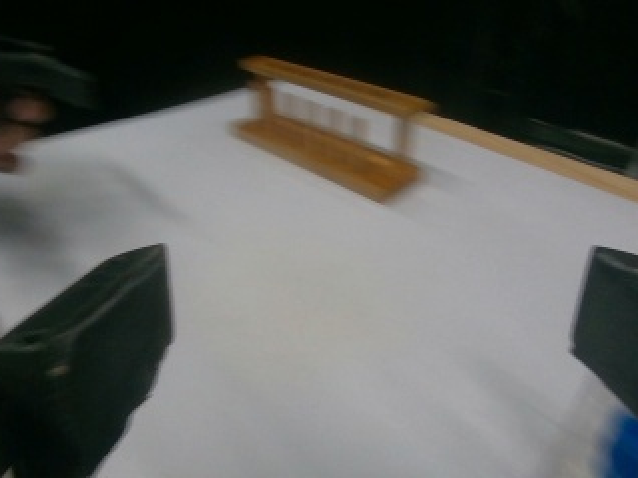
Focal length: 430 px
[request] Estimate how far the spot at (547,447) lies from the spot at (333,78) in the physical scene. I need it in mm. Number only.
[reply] 380
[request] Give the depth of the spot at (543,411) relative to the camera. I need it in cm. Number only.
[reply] 24
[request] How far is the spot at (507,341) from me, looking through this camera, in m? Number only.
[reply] 0.28
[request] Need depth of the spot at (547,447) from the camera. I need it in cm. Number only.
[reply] 22
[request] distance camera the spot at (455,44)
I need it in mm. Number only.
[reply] 1522
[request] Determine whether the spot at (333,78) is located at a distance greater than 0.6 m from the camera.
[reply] No
